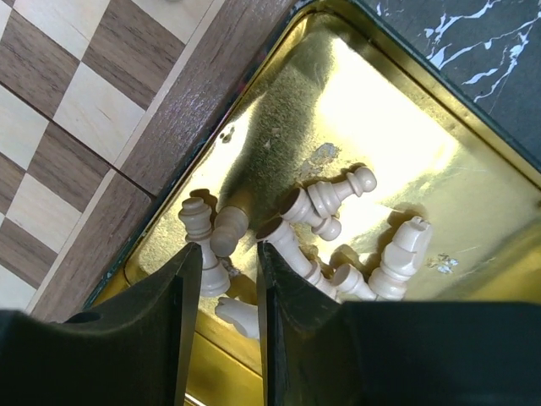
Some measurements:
How far are pixel (420,271) and the gold tray seen at (361,102) from each other (mm)?
85 millimeters
Which of the two, pixel (457,328) or the gold tray seen at (361,102), is further from the camera?
the gold tray seen at (361,102)
What's the range from the camera to pixel (155,283) (mm)?
96 millimeters
What distance is there between pixel (279,187) and pixel (46,260) (mm)?
121 millimeters
In this photo, does pixel (420,271) lie less than 230 millimeters from the point the shot was taken from?
yes
Give me the range from the camera to pixel (46,260). [mm]
174 millimeters
How far away from the viewer does pixel (279,187) sit (mm)?
169 millimeters
